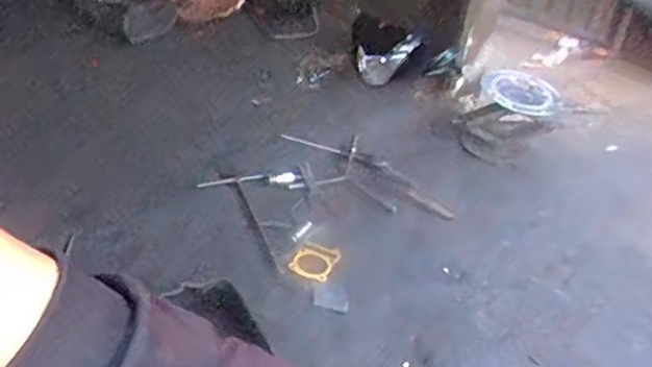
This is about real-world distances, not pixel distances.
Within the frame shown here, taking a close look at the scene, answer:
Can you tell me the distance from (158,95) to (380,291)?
72.1 centimetres

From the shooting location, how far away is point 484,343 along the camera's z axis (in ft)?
3.939

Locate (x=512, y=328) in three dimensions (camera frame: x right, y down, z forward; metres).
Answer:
(0.363, 0.282, 1.237)

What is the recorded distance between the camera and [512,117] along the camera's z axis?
1.591 metres

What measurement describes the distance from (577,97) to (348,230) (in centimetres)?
85.7

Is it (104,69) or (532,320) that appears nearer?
(532,320)

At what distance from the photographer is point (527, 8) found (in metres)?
2.268

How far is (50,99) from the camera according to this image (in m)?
1.350

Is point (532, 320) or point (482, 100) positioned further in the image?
point (482, 100)

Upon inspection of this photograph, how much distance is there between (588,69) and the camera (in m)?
2.427

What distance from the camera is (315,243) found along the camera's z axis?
1379 mm

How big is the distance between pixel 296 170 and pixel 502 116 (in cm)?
54.3

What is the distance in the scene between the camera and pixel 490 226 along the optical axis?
56.38 inches

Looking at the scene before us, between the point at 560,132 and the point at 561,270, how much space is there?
48.6 centimetres

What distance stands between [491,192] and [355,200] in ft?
1.091

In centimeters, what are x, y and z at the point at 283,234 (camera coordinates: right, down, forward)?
(-9.0, 10.8, 136.3)

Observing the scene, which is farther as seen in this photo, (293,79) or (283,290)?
(293,79)

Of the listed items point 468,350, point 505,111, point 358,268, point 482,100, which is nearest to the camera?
point 468,350

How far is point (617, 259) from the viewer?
1374 millimetres

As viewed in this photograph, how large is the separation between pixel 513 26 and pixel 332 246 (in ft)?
4.734

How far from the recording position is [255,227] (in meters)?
1.335

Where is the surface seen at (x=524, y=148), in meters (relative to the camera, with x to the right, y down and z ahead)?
(0.506, -0.089, 1.622)

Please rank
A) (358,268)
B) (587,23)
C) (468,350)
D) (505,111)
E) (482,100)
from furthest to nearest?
(587,23) > (482,100) > (505,111) > (358,268) > (468,350)
